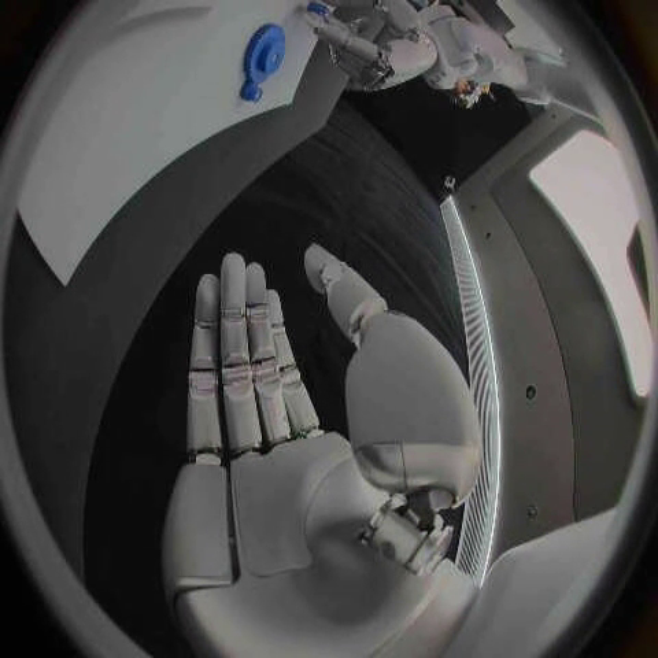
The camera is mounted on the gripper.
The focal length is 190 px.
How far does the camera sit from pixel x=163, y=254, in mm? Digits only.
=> 182
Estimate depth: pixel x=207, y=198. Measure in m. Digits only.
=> 0.22
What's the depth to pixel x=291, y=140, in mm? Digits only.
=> 387
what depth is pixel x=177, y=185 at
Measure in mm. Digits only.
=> 144
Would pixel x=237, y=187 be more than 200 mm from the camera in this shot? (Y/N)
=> Y
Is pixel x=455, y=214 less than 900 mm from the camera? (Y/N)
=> N
